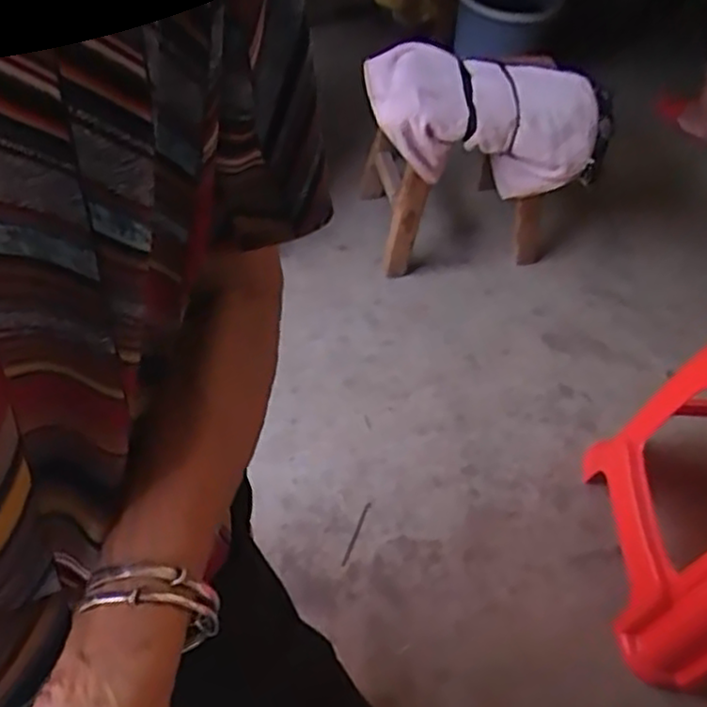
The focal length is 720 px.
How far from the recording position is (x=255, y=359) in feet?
1.278

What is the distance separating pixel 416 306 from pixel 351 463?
1.268 ft

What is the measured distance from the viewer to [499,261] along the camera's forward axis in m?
1.499

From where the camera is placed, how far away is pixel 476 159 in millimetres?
1587

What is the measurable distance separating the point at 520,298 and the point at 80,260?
49.73 inches

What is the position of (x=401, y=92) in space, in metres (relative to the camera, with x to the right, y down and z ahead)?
(0.084, -0.453, 1.245)

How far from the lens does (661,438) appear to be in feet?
4.229

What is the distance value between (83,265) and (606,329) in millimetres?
1285

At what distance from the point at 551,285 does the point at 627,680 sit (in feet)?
2.532

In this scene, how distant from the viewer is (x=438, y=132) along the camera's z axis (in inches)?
47.37

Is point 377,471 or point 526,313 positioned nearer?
point 377,471

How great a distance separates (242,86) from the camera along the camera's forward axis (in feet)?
0.937

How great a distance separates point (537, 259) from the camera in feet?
4.884

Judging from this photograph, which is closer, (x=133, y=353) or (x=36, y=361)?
(x=36, y=361)

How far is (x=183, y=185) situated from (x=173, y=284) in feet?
0.154

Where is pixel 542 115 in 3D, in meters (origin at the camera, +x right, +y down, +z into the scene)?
(0.340, -0.427, 1.286)

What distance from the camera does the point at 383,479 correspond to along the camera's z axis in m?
1.171

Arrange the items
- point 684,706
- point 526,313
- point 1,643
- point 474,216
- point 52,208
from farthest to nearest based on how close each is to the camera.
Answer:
1. point 474,216
2. point 526,313
3. point 684,706
4. point 1,643
5. point 52,208

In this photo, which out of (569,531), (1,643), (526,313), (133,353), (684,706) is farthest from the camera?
(526,313)

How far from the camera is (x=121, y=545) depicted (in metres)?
0.319

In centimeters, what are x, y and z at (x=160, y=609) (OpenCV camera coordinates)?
(-7.9, 10.4, 29.1)

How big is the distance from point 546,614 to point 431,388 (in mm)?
421
